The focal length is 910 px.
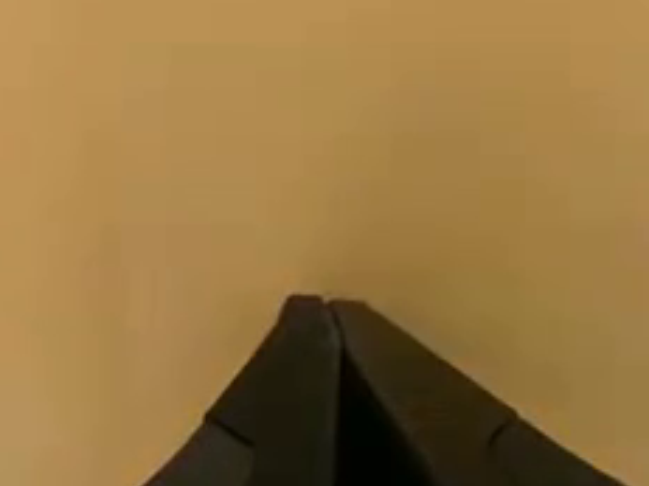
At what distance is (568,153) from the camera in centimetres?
9.8

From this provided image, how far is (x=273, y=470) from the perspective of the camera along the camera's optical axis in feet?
0.219

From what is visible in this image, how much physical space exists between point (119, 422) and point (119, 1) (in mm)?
49

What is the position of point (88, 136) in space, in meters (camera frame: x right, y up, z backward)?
(-0.028, 0.012, -0.104)

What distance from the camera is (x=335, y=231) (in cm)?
10.4

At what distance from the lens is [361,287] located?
0.342ft

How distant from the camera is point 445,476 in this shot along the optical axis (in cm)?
6.8

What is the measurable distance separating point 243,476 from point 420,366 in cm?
2.7

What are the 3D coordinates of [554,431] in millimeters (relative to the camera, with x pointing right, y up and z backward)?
(25, -20, -102)

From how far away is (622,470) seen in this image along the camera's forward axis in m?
0.101

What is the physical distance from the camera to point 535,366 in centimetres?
10.1

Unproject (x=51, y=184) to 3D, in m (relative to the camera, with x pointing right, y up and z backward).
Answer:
(-0.032, 0.007, -0.105)

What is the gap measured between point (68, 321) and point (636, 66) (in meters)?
0.069

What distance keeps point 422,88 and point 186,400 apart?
1.77 inches

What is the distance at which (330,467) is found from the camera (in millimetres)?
68

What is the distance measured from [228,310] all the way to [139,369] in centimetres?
1.3

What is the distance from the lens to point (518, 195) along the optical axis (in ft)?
0.327

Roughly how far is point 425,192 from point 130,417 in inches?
1.71
